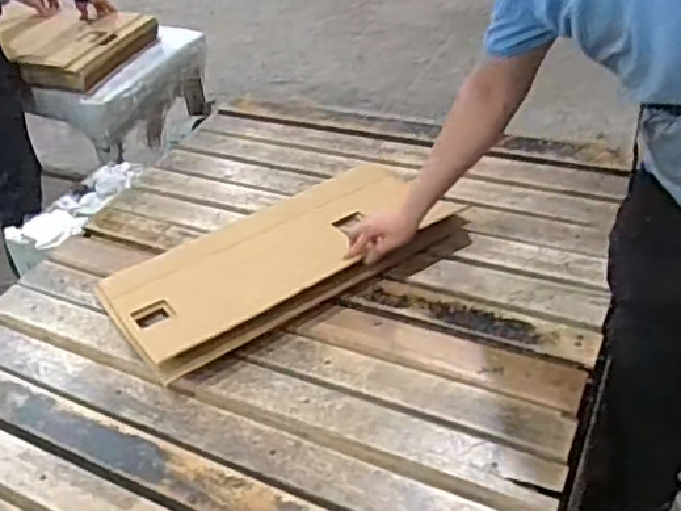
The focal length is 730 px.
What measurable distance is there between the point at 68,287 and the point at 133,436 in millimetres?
443

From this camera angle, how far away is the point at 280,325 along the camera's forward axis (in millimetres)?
1348

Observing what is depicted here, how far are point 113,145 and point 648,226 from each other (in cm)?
145.3

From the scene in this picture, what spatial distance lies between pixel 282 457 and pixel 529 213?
29.14 inches

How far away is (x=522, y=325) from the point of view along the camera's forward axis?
132.7 centimetres

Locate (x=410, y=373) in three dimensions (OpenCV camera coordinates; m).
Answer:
(0.118, 0.201, 1.253)

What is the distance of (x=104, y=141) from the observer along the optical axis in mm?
2038

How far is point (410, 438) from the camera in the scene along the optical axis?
116.3 centimetres

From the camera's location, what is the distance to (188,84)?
218.6 centimetres

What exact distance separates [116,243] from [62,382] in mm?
401

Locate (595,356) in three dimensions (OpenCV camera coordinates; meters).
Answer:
(0.424, 0.169, 1.249)

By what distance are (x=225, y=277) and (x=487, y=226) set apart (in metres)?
0.55

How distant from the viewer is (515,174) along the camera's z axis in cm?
170.0

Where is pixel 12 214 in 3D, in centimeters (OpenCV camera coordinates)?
(-93.6, -11.6, 203.9)

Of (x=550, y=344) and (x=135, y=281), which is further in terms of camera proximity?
(x=135, y=281)

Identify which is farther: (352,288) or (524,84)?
(352,288)

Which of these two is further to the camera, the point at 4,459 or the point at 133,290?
the point at 133,290

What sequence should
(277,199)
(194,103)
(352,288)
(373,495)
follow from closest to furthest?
(373,495), (352,288), (277,199), (194,103)

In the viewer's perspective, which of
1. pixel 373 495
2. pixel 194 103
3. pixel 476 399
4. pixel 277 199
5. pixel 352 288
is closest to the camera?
pixel 373 495

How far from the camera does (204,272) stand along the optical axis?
150.1 centimetres

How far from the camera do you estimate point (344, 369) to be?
1276mm

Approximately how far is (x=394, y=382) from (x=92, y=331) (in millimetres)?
595

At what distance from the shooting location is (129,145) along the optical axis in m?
2.09
